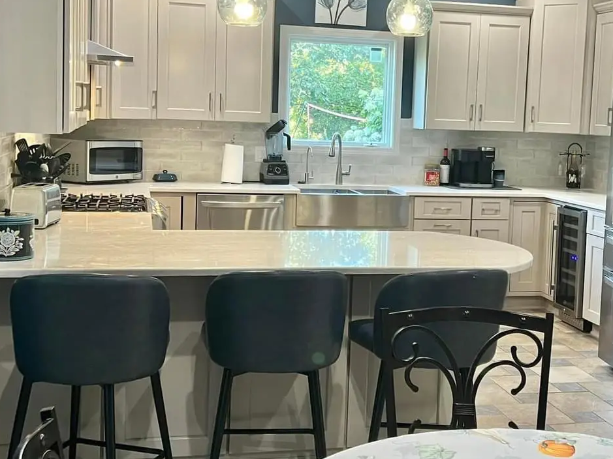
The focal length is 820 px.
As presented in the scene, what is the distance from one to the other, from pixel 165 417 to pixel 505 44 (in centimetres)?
432

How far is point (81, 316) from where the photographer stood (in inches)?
104

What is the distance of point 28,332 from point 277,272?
80 cm

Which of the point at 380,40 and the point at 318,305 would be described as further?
the point at 380,40

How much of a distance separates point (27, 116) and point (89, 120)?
2236mm

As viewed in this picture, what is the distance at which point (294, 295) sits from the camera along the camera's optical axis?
2738 mm

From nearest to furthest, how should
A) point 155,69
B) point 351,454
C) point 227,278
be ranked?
point 351,454 → point 227,278 → point 155,69

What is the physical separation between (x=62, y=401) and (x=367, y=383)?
1.16m

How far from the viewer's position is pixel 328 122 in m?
6.51

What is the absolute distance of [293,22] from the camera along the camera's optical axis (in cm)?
624

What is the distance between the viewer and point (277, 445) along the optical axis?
3.34 metres

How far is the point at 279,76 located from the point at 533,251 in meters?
2.35

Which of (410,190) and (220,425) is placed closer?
(220,425)

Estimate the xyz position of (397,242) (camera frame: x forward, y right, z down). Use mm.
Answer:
(3578, 400, 58)

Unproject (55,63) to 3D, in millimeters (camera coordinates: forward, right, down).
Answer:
(3219, -967, -644)

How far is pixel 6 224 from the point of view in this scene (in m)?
2.96

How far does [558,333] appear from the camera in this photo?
5753mm

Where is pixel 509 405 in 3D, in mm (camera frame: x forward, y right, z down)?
(4247, 1052, 914)

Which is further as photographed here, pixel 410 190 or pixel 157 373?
pixel 410 190

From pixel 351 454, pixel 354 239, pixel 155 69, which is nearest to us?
pixel 351 454

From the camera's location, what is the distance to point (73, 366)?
2670mm

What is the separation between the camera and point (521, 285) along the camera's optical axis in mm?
6131

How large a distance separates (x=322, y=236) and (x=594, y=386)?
76.6 inches
